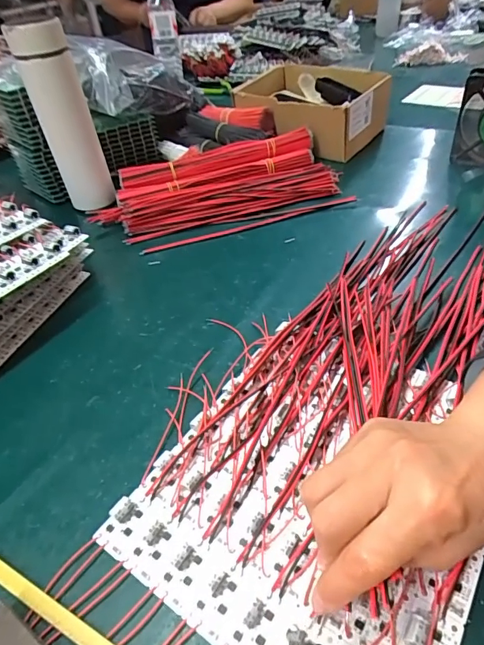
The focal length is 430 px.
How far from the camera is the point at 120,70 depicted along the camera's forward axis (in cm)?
64.3

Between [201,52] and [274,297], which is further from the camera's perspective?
[201,52]

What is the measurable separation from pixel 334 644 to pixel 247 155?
58.1 cm

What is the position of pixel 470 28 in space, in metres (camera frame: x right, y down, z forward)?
(0.694, -0.892, 1.281)

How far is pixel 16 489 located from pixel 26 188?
53.3 centimetres

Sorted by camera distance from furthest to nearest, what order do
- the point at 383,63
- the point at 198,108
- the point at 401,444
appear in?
the point at 383,63 > the point at 198,108 > the point at 401,444

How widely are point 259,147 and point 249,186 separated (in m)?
0.09

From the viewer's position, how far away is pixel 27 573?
266 mm

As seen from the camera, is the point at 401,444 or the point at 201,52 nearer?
the point at 401,444

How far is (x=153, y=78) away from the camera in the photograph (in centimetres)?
67.2

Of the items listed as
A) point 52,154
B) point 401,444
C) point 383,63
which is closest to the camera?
point 401,444

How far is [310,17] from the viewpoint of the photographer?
183.5 centimetres

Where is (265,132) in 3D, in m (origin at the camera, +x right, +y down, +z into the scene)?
(0.038, -0.307, 0.692)

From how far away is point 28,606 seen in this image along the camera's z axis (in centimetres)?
24.9

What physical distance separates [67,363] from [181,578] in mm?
222

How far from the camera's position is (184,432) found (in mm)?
330

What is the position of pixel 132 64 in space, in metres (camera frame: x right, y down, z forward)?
(-0.163, -0.386, 0.645)

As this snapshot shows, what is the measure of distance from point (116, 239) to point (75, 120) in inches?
6.43

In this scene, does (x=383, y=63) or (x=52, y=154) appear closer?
(x=52, y=154)

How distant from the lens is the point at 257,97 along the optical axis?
27.89 inches

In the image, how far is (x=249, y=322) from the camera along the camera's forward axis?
42.0 centimetres

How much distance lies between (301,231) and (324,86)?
0.36 m

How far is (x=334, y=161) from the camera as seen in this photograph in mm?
679
